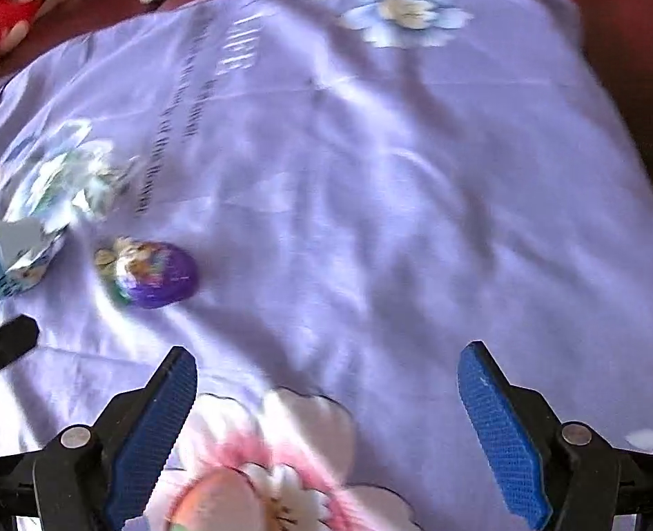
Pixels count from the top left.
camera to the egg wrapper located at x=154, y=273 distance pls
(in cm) It's roughly 27.4 centimetres from the lens.
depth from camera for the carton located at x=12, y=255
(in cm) 29.6 centimetres.
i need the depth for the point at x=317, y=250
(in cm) Roughly 27.8 centimetres.
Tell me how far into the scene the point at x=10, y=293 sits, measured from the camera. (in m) It's 0.314 metres away.
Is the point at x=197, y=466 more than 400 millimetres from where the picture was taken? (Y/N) N
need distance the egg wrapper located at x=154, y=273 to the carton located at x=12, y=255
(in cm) I get 15.7 centimetres.
